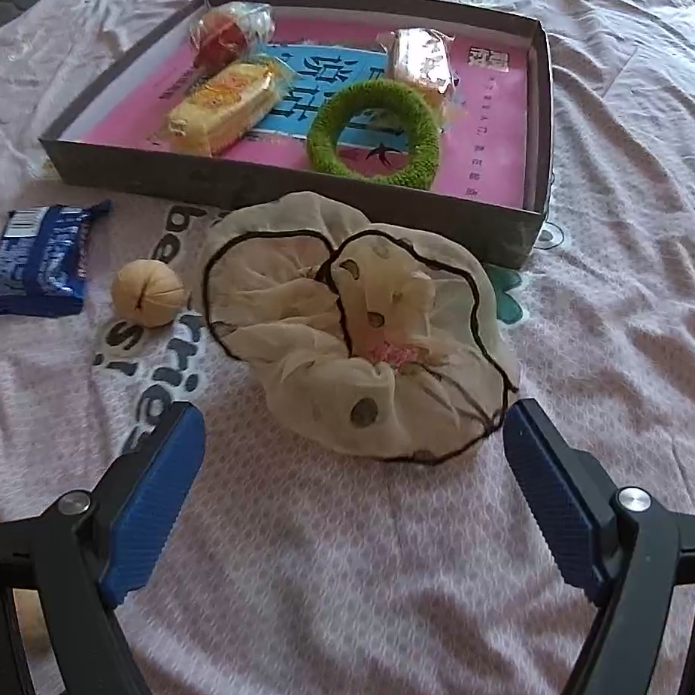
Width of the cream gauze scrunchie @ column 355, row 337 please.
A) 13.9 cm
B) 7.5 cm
B

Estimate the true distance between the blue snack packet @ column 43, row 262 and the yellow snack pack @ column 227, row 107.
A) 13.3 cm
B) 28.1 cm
A

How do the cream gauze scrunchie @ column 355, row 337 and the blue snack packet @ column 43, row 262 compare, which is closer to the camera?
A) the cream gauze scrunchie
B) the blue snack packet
A

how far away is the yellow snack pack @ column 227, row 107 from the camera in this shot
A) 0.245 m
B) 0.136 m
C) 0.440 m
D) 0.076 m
A

